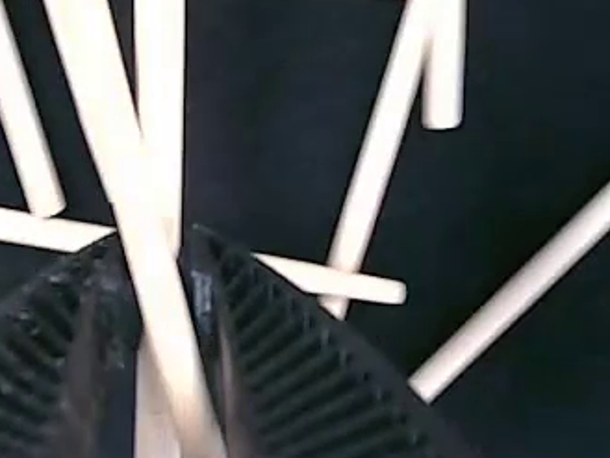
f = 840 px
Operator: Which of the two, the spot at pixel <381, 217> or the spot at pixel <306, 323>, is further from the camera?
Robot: the spot at pixel <381, 217>
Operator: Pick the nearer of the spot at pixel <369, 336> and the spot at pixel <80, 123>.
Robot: the spot at pixel <80, 123>
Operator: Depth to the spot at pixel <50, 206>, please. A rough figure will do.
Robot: 6 inches
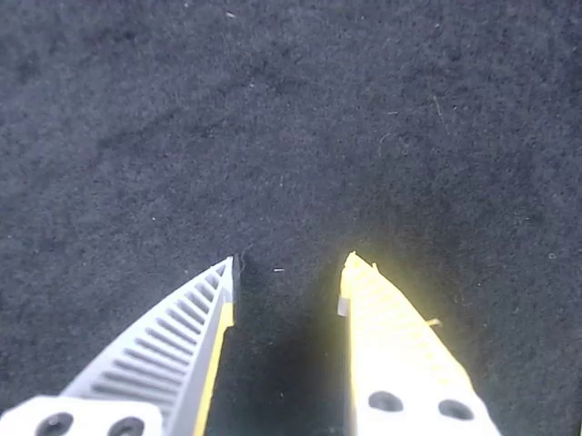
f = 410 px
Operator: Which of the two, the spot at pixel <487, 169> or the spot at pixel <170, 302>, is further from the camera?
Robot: the spot at pixel <487, 169>
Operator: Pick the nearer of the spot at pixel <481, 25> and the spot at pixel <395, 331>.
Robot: the spot at pixel <395, 331>
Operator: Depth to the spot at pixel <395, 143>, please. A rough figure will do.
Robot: 5 inches
